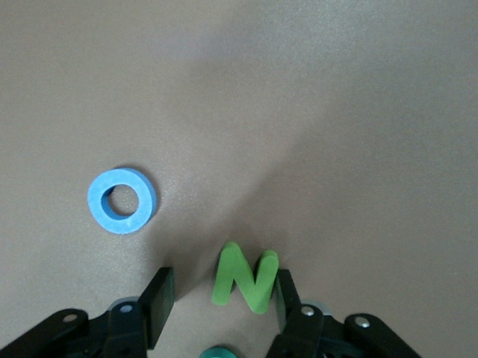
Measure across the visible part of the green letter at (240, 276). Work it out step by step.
Physical size ≈ 2.9 cm
Endpoints: (217, 271), (273, 284)
Apparent size = √((273 - 217)² + (284 - 271)²) = 57 px
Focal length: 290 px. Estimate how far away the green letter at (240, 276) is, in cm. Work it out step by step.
Distance from the camera = focal length · physical size / apparent size = 290 · 2.9 / 57 = 14.8 cm
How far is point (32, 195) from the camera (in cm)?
14.9
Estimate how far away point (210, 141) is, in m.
0.14
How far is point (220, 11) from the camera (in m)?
0.14
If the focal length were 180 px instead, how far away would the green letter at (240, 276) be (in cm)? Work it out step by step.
Distance from the camera = focal length · physical size / apparent size = 180 · 2.9 / 57 = 9.2 cm
